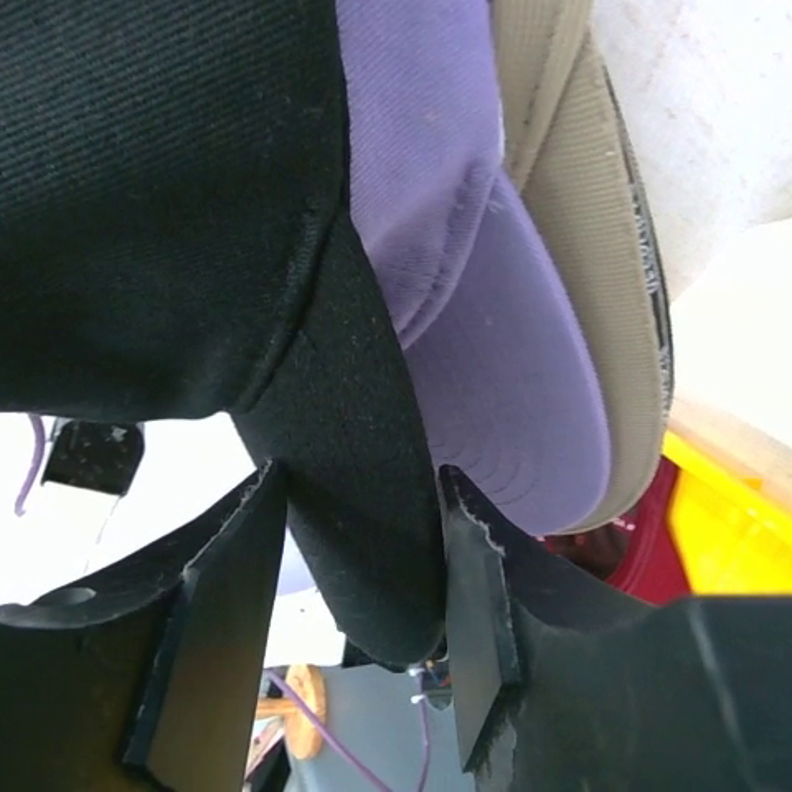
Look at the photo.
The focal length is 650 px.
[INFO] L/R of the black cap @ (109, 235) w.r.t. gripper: left
